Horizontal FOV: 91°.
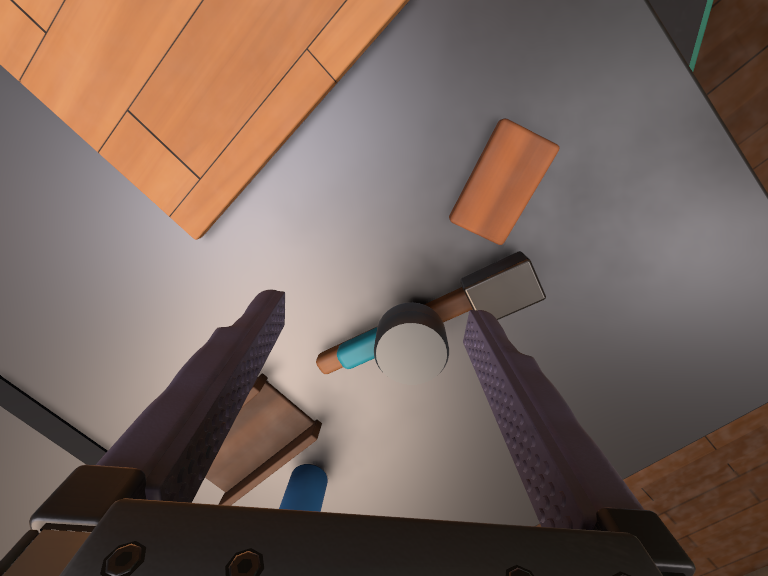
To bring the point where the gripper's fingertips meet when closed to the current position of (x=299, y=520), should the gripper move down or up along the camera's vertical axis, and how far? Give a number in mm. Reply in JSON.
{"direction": "down", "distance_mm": 21}

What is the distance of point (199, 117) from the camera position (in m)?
0.407

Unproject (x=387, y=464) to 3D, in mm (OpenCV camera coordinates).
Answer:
(5, 277, 587)

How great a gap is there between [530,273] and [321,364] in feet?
0.935

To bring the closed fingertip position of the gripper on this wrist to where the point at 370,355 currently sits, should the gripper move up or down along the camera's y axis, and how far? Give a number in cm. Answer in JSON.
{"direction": "down", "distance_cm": 7.3}

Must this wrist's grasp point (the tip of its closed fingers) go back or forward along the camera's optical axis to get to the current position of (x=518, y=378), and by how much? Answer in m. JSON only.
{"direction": "back", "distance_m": 0.051}

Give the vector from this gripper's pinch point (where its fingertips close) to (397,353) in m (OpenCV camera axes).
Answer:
(0.018, 0.059, 0.244)

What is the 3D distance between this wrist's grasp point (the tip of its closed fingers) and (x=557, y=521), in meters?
0.102

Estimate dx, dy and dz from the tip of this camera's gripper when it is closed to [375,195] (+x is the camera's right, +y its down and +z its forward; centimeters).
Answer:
(-0.7, -12.2, 27.3)

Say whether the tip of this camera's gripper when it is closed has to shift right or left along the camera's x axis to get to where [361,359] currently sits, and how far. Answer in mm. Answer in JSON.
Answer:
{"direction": "left", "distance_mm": 26}

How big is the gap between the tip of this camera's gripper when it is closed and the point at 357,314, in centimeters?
33.2

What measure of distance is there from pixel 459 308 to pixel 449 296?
19mm

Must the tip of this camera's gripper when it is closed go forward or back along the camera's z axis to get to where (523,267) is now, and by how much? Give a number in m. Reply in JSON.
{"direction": "forward", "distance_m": 0.244}

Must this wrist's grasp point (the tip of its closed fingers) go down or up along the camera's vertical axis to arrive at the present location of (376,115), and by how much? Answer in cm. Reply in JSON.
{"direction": "up", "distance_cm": 20.2}

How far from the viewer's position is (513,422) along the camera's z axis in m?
0.110

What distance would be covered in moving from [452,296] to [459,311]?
2.0 cm

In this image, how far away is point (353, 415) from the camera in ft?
1.828

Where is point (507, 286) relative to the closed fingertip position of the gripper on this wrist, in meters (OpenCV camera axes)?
(0.142, -0.015, 0.253)

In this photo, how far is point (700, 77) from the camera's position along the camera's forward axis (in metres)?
1.021

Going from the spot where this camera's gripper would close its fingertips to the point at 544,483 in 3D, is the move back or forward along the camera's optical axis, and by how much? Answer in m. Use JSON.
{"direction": "back", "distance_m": 0.078}
